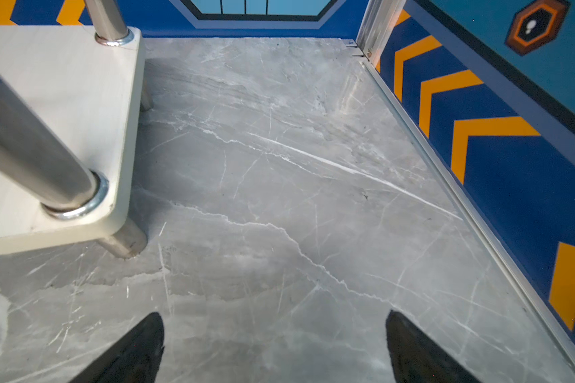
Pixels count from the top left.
The forward distance from the fingertips along the approach axis to the chrome leg at x=125, y=243 is 66 mm.
To center on the chrome leg at x=125, y=243, the arm must translate left.
